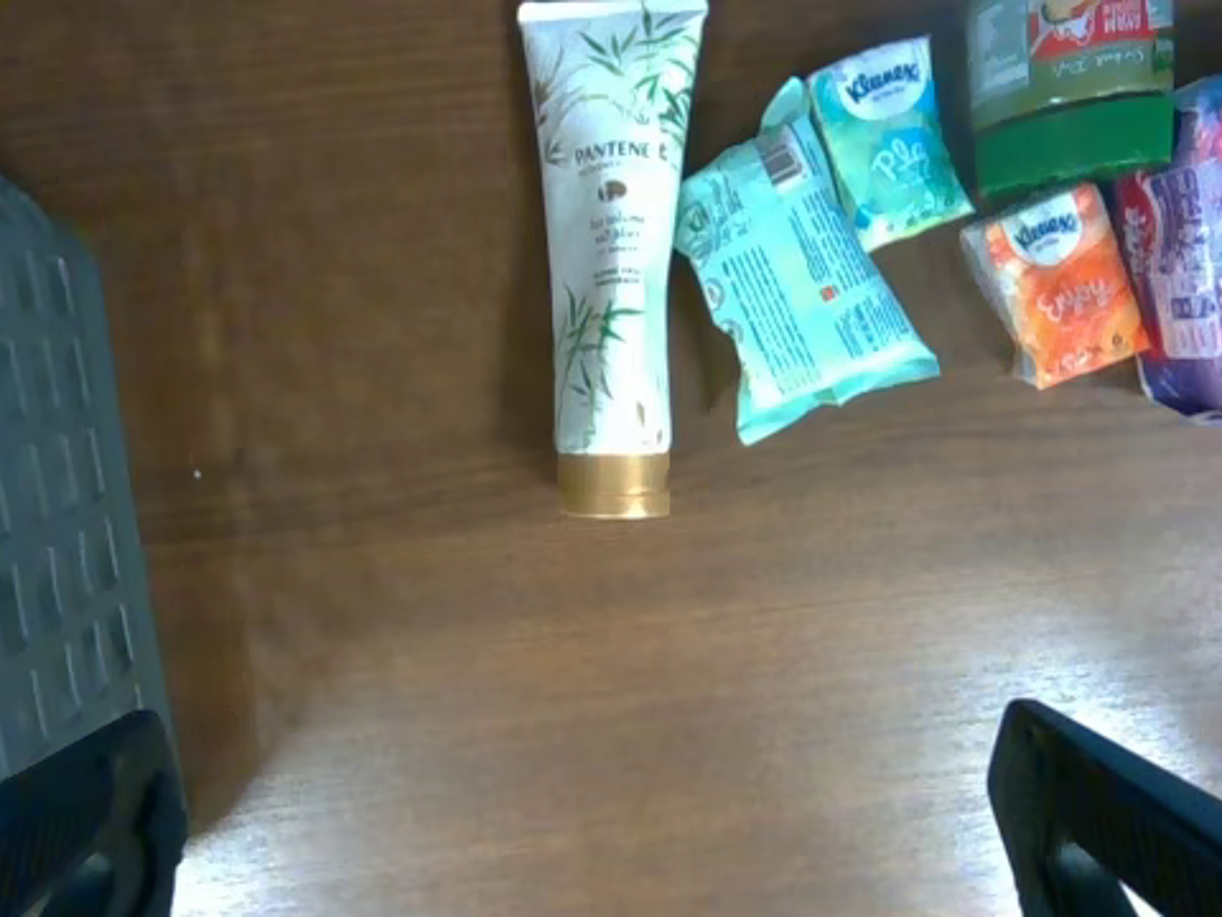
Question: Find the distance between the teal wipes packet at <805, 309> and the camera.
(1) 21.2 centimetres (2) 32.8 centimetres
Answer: (2) 32.8 centimetres

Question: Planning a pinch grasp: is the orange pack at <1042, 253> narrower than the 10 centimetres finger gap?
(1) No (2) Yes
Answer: (2) Yes

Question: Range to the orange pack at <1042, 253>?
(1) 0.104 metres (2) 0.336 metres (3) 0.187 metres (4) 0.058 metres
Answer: (2) 0.336 metres

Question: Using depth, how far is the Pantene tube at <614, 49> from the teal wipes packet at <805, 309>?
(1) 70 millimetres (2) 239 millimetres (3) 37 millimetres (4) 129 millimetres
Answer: (4) 129 millimetres

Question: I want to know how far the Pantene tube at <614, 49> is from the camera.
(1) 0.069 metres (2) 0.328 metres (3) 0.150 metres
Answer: (2) 0.328 metres

